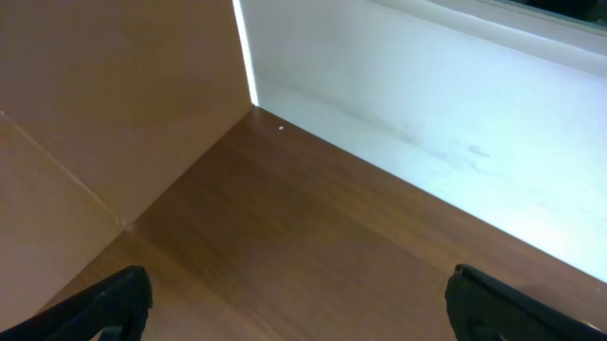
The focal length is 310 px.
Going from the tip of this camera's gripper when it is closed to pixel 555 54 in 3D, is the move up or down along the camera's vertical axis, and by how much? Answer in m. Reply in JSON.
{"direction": "up", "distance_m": 0.176}

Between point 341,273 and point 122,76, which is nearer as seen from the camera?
point 122,76

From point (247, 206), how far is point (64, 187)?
0.318 metres

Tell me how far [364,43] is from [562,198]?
42.0 cm

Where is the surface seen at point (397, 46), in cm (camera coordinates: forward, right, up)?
(48.6, 14.7, 19.8)

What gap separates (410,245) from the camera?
620mm

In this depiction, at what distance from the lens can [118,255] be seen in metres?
0.599

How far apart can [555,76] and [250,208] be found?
551 millimetres

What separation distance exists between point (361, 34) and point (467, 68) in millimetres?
172

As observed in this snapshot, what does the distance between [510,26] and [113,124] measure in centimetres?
60.5

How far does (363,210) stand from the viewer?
0.662m

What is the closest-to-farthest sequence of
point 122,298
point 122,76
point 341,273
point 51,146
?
point 122,298
point 51,146
point 122,76
point 341,273

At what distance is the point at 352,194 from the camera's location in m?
0.683

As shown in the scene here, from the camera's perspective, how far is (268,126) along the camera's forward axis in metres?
0.791

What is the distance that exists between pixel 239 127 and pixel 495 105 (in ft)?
1.842

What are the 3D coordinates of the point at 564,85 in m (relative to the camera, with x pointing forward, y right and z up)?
(0.392, 0.334, 0.110)

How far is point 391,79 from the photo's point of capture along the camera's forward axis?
535 mm

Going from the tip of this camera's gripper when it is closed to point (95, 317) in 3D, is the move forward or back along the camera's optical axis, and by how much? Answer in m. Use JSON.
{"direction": "back", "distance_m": 0.024}

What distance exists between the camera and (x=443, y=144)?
22.47 inches

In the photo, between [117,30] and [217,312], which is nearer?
[117,30]

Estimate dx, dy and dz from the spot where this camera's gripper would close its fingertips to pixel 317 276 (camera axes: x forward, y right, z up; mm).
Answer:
(488, 24, -165)

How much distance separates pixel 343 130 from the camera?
703mm

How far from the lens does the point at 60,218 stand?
1.669ft

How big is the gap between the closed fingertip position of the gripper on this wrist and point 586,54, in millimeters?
451

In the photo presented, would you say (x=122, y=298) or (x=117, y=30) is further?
(x=117, y=30)

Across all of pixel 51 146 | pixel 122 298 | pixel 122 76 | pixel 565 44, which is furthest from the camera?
pixel 122 76

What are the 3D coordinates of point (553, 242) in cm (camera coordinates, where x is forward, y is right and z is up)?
(58.6, 47.8, -13.6)
